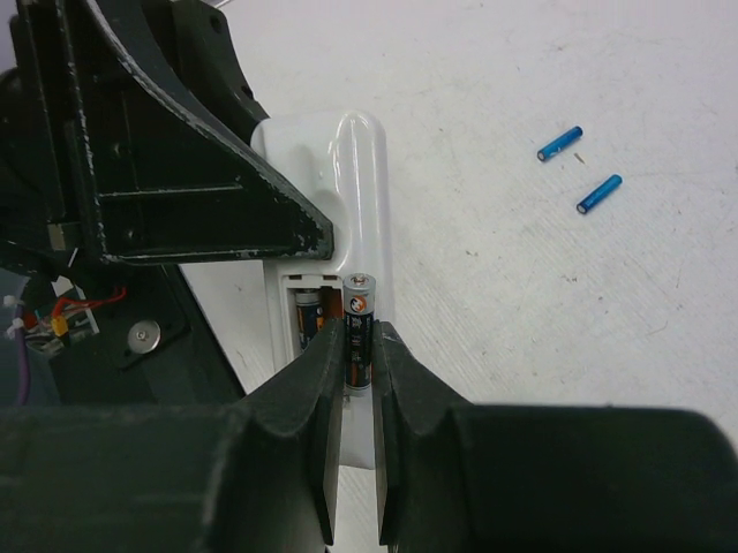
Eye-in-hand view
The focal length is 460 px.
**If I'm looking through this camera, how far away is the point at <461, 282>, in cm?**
36.9 centimeters.

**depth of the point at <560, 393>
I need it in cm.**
Close to 33.0 centimeters.

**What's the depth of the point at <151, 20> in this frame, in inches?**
Roughly 6.8 inches.

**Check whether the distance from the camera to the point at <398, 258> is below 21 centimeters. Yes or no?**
No.

